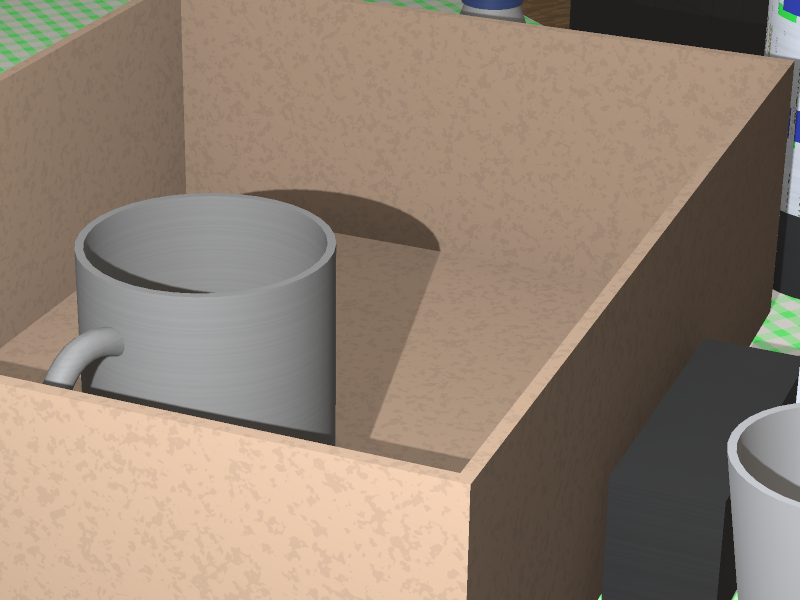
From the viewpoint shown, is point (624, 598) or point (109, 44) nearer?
point (624, 598)

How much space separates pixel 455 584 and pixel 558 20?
3.909 m

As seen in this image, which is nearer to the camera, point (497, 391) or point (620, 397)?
point (620, 397)

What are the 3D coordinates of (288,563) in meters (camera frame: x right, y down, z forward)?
(-0.033, 0.077, 0.637)

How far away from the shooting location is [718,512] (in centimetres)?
73.1

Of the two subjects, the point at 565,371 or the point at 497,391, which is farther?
the point at 497,391

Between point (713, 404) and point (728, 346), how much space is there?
50mm

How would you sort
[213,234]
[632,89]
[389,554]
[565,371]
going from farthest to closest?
[632,89] > [213,234] > [565,371] > [389,554]

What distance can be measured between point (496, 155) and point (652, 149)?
2.97 inches

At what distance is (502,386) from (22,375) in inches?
7.94

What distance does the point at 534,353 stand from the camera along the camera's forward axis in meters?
0.939

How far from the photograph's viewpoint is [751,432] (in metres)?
0.719

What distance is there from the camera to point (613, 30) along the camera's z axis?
1.727 m

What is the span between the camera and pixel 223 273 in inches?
31.91

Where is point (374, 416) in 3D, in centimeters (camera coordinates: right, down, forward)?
(-1.0, 4.7, 88.5)

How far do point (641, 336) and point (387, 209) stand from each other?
0.298 m

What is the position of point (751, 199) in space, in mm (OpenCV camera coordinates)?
(146, -42, 902)

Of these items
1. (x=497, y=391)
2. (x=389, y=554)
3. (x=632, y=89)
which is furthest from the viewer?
(x=632, y=89)

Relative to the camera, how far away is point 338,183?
1044 millimetres

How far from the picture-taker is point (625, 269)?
0.735 m

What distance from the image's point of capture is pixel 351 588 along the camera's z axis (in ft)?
2.072

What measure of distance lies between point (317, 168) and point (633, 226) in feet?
0.519

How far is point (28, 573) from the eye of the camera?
67.8cm
